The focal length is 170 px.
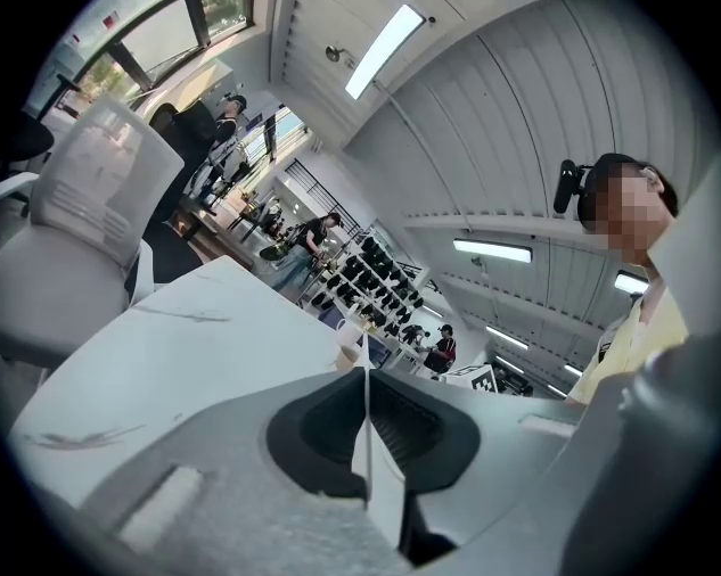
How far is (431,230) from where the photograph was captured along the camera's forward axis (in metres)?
3.290

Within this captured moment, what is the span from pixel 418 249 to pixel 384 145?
2.405 meters

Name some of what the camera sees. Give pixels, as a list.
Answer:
- plate (386,490)

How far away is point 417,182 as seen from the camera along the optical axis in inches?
96.40

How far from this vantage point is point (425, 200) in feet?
8.833

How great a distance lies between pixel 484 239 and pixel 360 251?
2.082 metres

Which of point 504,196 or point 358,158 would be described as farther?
point 358,158

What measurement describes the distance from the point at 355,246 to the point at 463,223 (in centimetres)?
178.2

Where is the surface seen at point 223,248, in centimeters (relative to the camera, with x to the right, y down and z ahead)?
(-201.4, -56.8, 213.0)

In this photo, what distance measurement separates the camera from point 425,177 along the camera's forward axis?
7.319 ft

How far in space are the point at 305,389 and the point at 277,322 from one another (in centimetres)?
40.3

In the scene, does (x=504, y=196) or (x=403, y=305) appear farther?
(x=403, y=305)

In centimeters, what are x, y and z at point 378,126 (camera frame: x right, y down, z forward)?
(24.8, -229.4, 189.7)

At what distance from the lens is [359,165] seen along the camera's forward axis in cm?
288.6

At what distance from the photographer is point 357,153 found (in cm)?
267.3

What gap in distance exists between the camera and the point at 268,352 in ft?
0.981

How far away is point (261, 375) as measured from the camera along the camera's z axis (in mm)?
235

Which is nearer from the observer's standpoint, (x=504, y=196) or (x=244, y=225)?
(x=504, y=196)
